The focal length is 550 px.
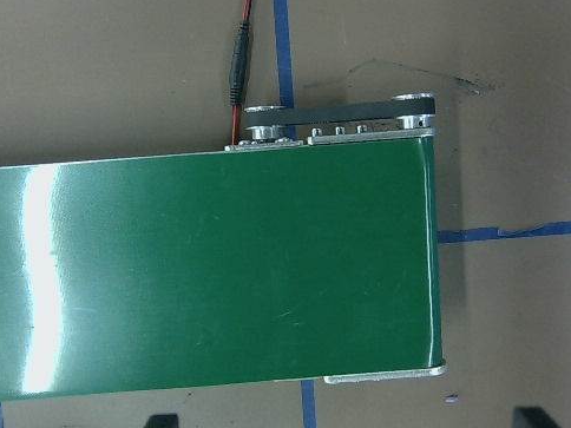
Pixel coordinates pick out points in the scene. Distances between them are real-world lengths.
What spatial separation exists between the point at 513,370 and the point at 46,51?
43.2 centimetres

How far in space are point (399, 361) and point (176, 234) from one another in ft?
0.55

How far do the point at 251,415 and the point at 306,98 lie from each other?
9.88 inches

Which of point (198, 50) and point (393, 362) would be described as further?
point (198, 50)

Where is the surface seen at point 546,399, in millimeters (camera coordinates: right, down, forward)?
(211, 150, 432)

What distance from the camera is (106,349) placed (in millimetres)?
361

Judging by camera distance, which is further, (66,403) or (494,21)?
(66,403)

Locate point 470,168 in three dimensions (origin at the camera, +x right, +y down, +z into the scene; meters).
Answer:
(0.141, -0.035, 0.411)

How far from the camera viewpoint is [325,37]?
0.40 m

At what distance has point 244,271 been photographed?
1.166ft

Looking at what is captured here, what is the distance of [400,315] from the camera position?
1.170 feet

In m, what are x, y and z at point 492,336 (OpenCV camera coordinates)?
(0.164, 0.097, 0.426)

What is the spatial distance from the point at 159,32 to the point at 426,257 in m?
0.25

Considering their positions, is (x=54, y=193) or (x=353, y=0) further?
(x=353, y=0)

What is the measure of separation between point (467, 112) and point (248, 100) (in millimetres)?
165

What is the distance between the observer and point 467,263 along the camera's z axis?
41.9cm

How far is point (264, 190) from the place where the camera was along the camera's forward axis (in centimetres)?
34.9

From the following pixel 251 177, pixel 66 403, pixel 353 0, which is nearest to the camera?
pixel 251 177

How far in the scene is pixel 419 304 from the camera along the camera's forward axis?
35.6cm

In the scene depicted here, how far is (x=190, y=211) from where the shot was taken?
351 millimetres

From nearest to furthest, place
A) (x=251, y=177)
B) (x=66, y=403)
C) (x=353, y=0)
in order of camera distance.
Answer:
(x=251, y=177)
(x=353, y=0)
(x=66, y=403)

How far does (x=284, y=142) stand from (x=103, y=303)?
158 mm

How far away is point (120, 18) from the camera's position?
0.40m
